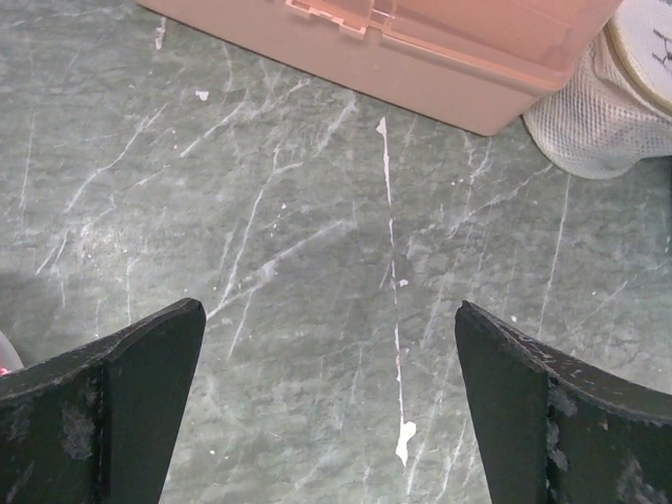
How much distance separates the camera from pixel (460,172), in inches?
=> Roughly 18.2 inches
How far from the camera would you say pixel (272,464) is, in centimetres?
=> Roughly 34.1 centimetres
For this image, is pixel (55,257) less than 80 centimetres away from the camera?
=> Yes
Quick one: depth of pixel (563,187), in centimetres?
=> Roughly 48.4 centimetres
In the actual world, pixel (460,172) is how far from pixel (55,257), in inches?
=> Roughly 14.7 inches
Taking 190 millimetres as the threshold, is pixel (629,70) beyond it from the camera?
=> Yes
